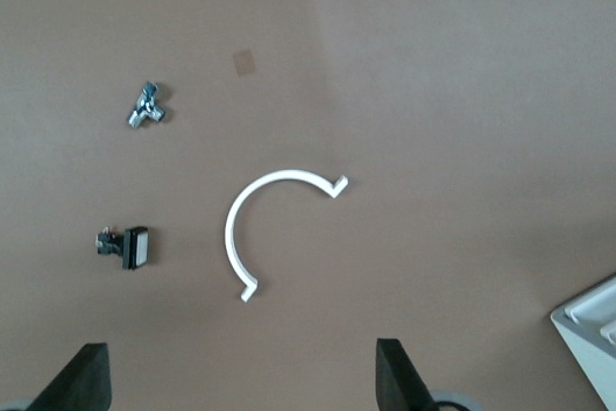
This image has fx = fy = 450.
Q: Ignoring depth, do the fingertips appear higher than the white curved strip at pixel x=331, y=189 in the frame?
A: No.
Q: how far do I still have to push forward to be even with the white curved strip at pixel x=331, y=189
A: About 15 inches, forward only.
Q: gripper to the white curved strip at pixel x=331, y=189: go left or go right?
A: Right, that's it.
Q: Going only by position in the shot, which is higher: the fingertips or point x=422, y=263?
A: Point x=422, y=263 is higher in the shot.
